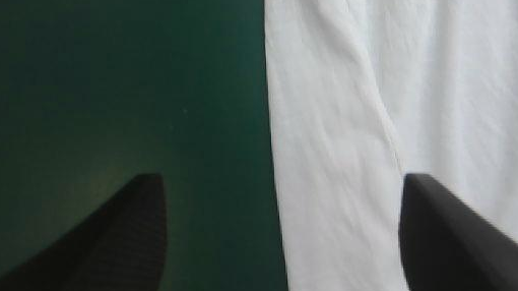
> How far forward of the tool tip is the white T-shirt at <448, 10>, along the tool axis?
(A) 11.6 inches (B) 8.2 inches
B
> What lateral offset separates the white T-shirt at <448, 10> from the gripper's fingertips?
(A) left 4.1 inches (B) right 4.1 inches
B
